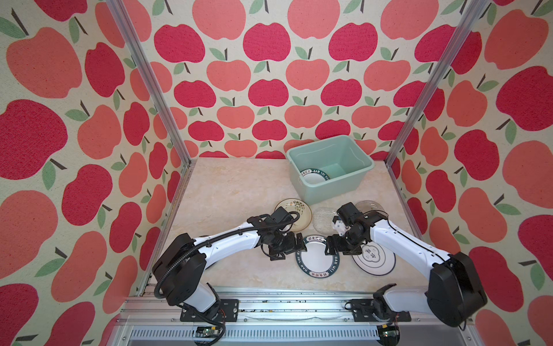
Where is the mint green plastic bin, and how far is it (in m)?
(329, 169), 1.154 m
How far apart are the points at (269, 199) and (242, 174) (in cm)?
23.5
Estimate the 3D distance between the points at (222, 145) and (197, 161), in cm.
19.1
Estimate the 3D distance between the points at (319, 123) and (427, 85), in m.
0.484
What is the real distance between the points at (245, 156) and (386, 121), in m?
0.786
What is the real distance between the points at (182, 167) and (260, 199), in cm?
53.7
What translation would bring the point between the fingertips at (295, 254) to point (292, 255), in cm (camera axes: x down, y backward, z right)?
3.3, -7.7, -0.8
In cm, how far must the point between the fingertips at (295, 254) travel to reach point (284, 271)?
9.9
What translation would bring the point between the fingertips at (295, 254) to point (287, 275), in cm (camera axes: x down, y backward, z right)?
9.2, -2.4, -3.0
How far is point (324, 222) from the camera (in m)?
0.983
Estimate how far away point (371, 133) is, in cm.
114.0
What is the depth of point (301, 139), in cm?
116.8
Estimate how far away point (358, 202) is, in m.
1.039
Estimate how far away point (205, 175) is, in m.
1.168
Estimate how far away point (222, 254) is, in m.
0.507
